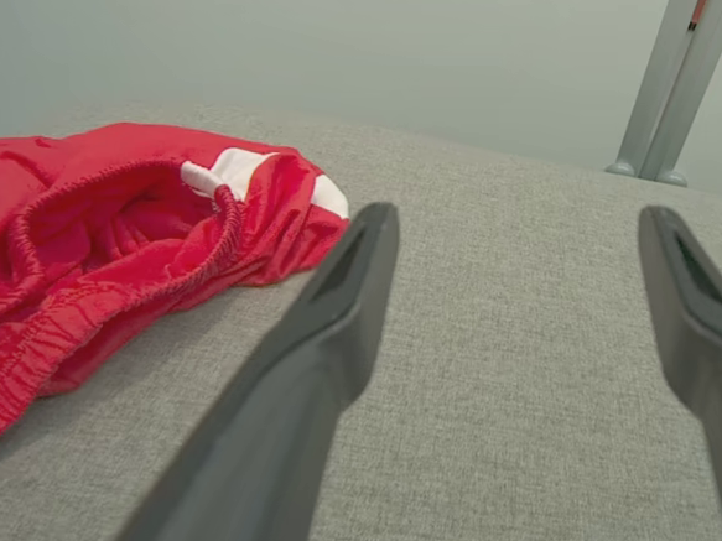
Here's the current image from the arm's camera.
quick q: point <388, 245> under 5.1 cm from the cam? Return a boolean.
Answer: false
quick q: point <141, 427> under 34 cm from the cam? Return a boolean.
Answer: true
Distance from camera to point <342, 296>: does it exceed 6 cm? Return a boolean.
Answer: true
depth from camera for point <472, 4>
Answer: 62.8 cm
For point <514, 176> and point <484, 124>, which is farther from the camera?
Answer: point <484, 124>
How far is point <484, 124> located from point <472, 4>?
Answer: 14.4 cm
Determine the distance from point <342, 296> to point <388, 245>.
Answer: 1.5 cm
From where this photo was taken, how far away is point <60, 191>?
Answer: 25.8 cm
